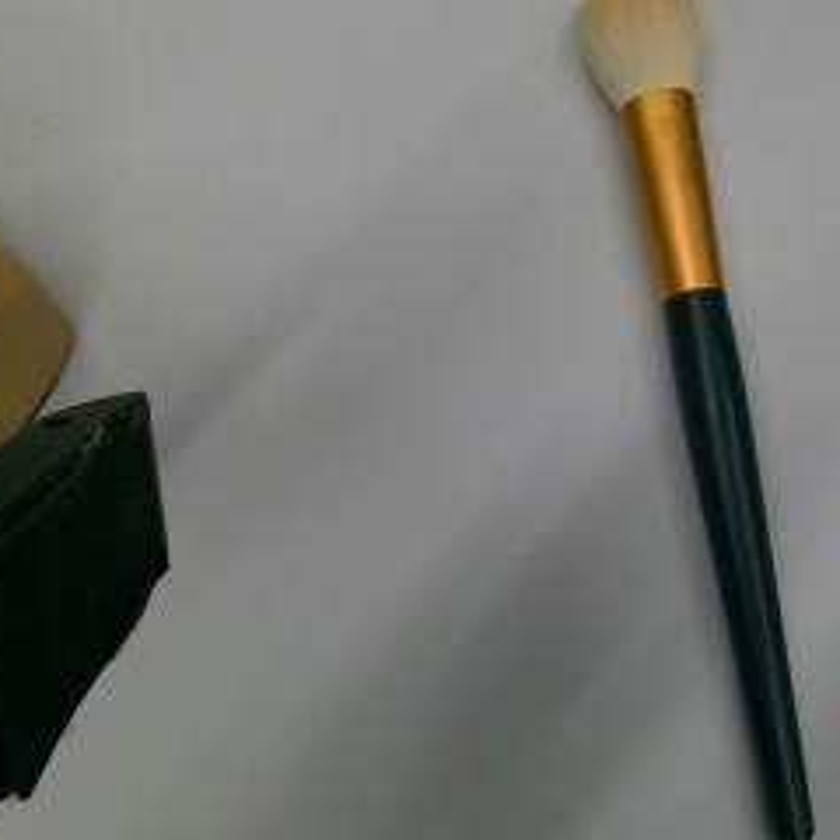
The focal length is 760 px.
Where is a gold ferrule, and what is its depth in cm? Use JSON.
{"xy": [659, 113], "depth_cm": 15.9}
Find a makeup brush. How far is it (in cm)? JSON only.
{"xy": [642, 36], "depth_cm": 16.1}
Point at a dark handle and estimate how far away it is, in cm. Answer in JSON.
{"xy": [698, 327], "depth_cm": 14.8}
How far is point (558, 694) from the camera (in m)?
0.144
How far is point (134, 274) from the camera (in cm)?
17.2
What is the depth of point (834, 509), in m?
0.149
